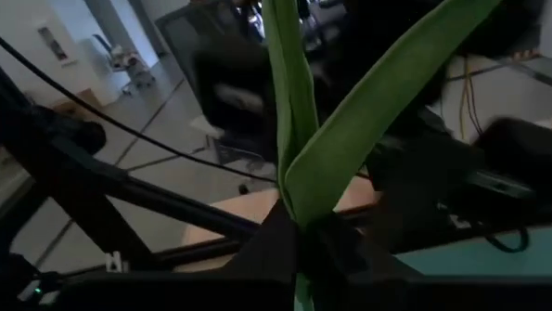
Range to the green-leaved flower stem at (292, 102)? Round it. About 3 inches.
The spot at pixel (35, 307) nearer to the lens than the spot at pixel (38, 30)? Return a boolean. True
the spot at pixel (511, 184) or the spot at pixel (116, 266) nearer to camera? The spot at pixel (511, 184).
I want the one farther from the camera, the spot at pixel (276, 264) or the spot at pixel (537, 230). The spot at pixel (537, 230).
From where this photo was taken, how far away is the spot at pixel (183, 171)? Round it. About 98 inches.
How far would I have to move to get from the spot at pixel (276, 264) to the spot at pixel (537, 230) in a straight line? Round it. About 16 inches.
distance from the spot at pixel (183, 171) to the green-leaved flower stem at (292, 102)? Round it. About 100 inches.
